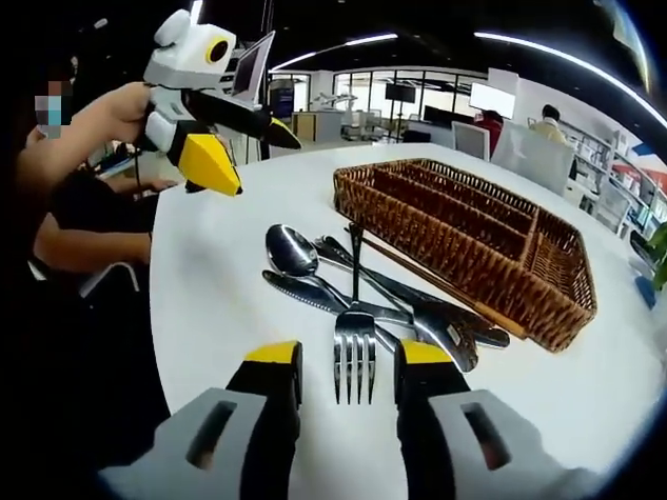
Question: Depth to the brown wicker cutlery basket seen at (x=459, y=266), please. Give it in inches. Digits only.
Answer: 6.9

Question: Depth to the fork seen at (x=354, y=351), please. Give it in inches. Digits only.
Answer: 5.0

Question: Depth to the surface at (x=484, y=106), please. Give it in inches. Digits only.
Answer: 71.6

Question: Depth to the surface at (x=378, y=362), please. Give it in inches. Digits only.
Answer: 5.1

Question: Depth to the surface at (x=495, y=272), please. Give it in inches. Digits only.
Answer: 5.8

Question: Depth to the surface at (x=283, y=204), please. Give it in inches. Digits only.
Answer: 12.6

